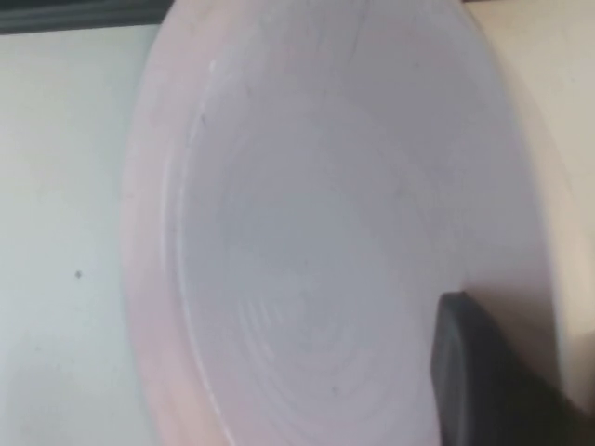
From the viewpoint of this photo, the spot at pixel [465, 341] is 9.4 cm away.
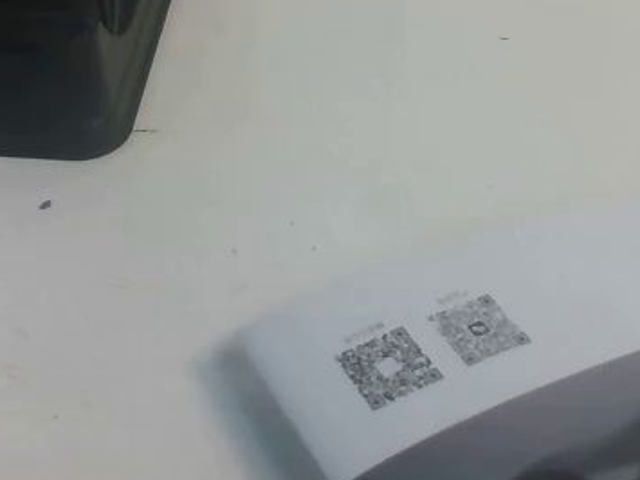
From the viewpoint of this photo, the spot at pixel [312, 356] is 28.4 cm away.
